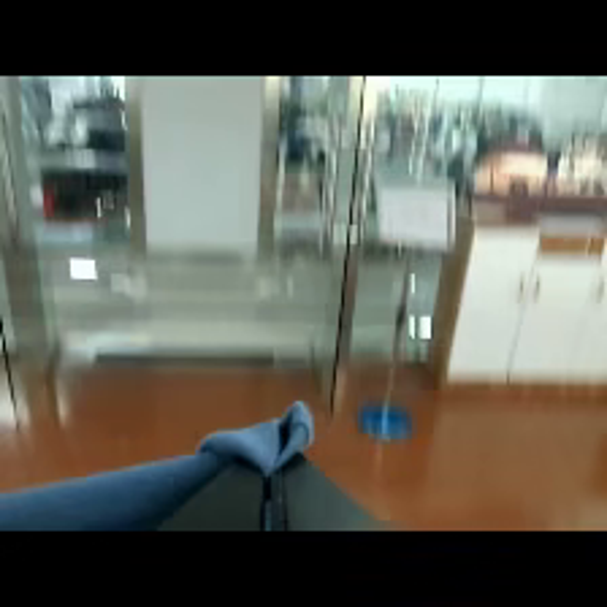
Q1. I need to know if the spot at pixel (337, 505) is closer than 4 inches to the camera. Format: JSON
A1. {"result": false}

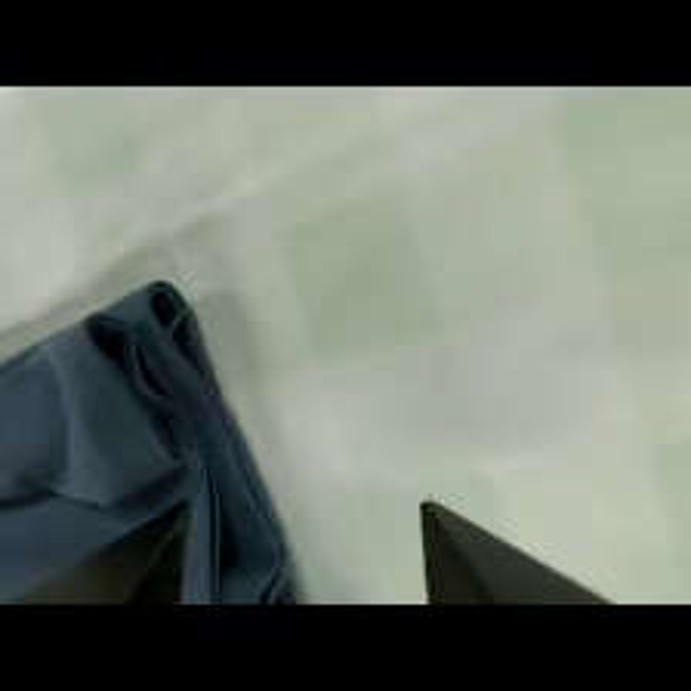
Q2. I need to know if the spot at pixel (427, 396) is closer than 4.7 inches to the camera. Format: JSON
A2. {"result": false}

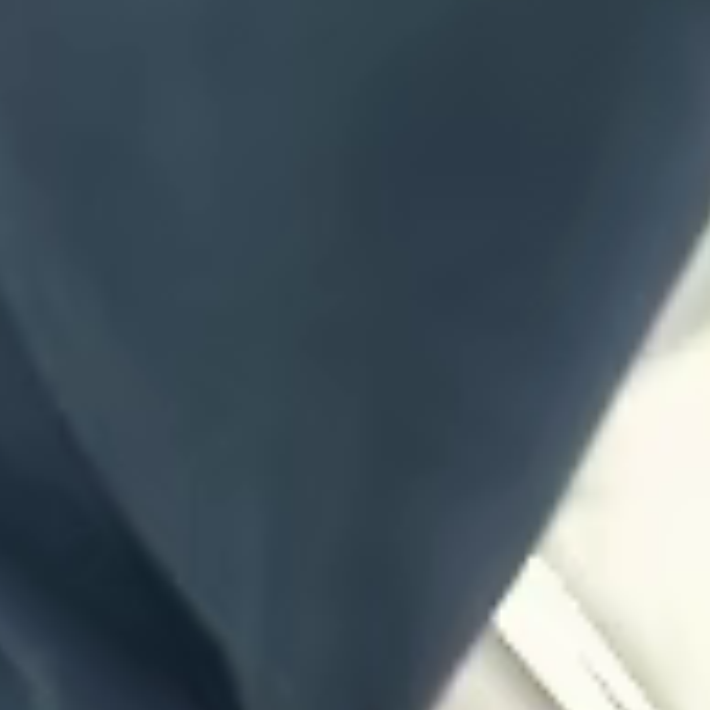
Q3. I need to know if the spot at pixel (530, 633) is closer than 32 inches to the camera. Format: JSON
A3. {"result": true}

